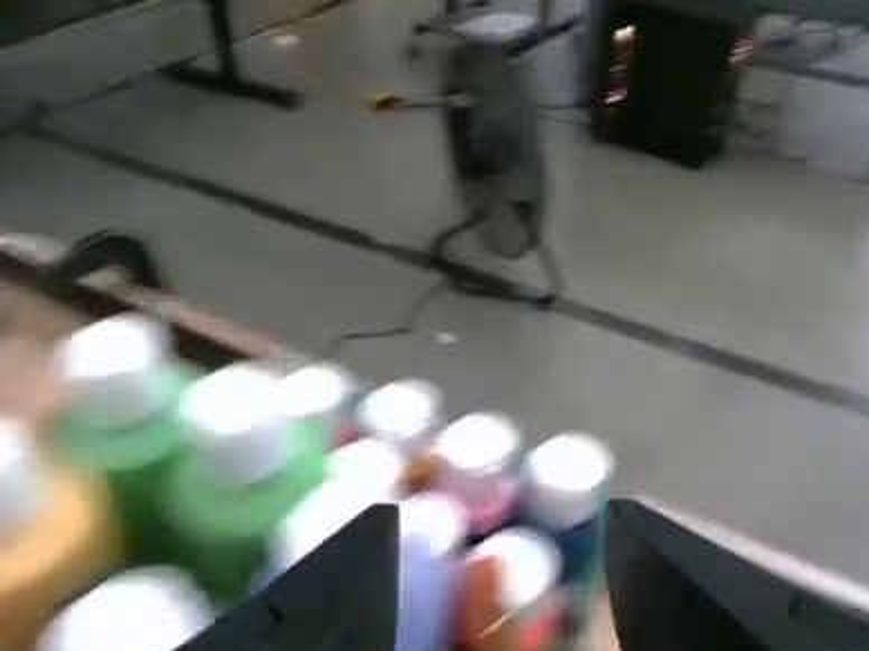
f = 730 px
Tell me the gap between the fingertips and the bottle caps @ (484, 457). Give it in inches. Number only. 6.5
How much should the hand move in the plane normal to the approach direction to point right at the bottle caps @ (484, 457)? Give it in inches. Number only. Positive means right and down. (0.2, 2.4)
